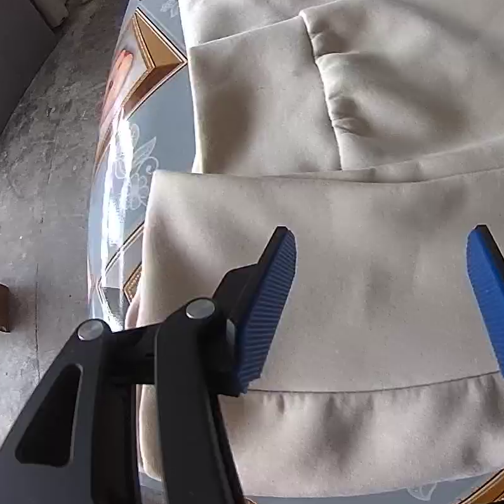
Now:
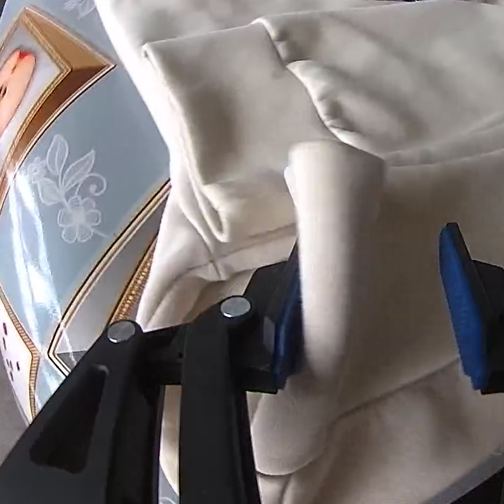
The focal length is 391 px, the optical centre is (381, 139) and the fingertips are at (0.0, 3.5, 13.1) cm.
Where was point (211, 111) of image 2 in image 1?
[226, 111]
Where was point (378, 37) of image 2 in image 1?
[441, 18]
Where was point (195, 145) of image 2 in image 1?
[203, 145]
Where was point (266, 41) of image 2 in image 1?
[301, 35]
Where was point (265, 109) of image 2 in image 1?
[278, 108]
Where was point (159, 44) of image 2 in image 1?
[199, 47]
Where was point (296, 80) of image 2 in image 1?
[317, 77]
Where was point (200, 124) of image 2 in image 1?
[211, 125]
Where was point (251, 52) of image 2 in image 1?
[280, 48]
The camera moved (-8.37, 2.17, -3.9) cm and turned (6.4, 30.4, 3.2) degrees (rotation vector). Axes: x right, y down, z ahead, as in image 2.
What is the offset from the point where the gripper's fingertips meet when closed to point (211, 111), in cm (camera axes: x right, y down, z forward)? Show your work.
Match in image 1: (226, 111)
Lens distortion: large, but it mostly cancels out here
Corrected for the turn = (226, 111) rotated by (-6.4, -30.4, -3.2) degrees = (-120, 174)
Disparity in x = -120 - 211 = -331 px
Pixels from centre = -120 - 381 = -501 px
Depth = (focal length × move right - pixels from centre × move ahead) / disparity = (391 × (-8.37) - (-501) × (-3.9)) / (-331) = (-3272.67 - 1953.9) / (-331) = -5226.57 / (-331) = 15.8 cm
Right of the camera ≈ -7.4 cm
Down from the camera ≈ -1.2 cm
Offset = (right, down, depth) - fingertips = (-7.4, -1.2, 15.8) - (0.0, 3.5, 13.1) = (-7.4, -4.7, 2.7) cm
Between the fingers? no
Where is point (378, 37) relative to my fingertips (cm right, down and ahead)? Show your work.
Match in image 1: (441, 18)
Lens distortion: small
Corrected for the turn = (441, 18) rotated by (-6.4, -30.4, -3.2) degrees = (221, 62)
Disparity in x = 221 - 378 = -157 px
Pixels from centre = 221 - 381 = -160 px
Depth = (focal length × move right - pixels from centre × move ahead) / disparity = (391 × (-8.37) - (-160) × (-3.9)) / (-157) = (-3272.67 - 624) / (-157) = -3896.67 / (-157) = 24.8 cm
Right of the camera = (x - centre x) × depth / focal length = (378 - 381) × 24.8 / 391 = -0.2 cm
Down from the camera = (y - centre y) × depth / focal length = (37 - 139) × 24.8 / 391 = -6.5 cm
Offset = (right, down, depth) - fingertips = (-0.2, -6.5, 24.8) - (0.0, 3.5, 13.1) = (-0.2, -10.0, 11.7) cm
Between the fingers? no
